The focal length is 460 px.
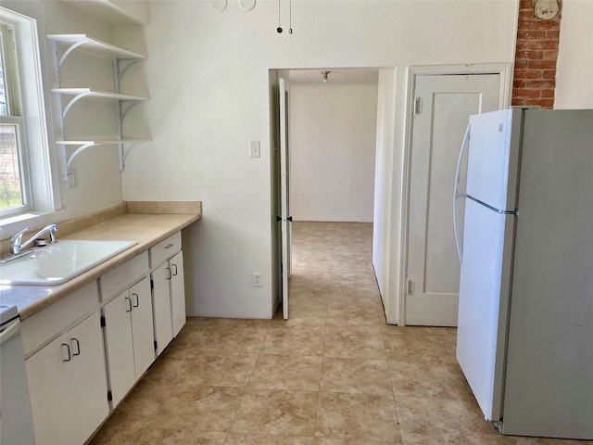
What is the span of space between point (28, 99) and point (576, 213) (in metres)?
2.92

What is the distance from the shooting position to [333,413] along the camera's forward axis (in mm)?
2518

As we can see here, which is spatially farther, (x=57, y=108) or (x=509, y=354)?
(x=57, y=108)

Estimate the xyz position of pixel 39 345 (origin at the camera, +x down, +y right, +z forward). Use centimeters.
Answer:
(47, -99, 175)

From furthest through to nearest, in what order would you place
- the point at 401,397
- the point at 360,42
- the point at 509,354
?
1. the point at 360,42
2. the point at 401,397
3. the point at 509,354

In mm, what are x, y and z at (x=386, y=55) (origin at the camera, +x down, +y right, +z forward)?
(-1212, 655, 3311)

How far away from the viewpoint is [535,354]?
225 centimetres

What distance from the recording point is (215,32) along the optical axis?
3406 millimetres

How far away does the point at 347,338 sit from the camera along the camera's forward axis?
3.43m

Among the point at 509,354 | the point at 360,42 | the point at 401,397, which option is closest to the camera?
the point at 509,354

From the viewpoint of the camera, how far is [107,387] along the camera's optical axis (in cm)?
226

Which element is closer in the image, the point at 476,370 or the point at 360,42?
the point at 476,370

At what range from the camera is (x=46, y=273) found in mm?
2123

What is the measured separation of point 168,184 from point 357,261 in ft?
8.78

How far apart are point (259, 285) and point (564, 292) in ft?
7.28

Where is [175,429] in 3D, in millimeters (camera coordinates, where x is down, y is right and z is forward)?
(1079, -630, 2381)

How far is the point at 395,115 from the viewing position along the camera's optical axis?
3.40 m

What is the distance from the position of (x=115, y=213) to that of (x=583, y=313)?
3.09 meters

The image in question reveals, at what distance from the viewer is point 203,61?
11.3 feet

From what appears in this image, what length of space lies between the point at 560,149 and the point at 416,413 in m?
1.55

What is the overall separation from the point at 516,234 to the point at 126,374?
212 cm

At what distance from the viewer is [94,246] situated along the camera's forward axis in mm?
2553
